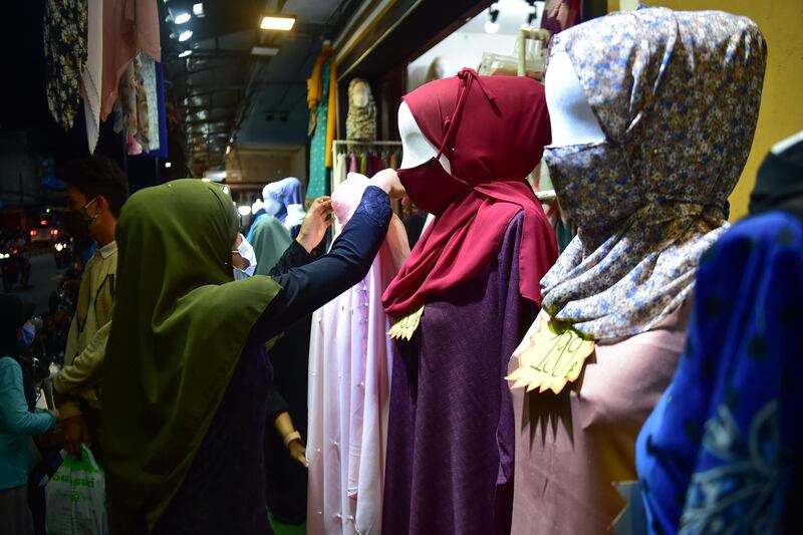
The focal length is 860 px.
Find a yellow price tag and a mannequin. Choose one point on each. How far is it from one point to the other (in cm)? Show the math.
Yellow price tag: at (552, 358), depth ≈ 145.6 cm
Mannequin: at (625, 241), depth ≈ 139.1 cm
Offset in the image plane ≈ 22.3 cm
Depth offset = 145.6 − 139.1 = 6.5 cm
Distance = √(offset in the image plane² + depth offset²) = √(22.3² + 6.5²) = 23.2 cm
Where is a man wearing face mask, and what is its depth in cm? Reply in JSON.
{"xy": [93, 294], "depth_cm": 225.0}
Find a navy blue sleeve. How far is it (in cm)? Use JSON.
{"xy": [328, 268], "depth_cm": 181.9}
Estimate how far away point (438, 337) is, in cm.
186.5
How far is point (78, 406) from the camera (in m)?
2.168
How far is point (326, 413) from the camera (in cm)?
239.5
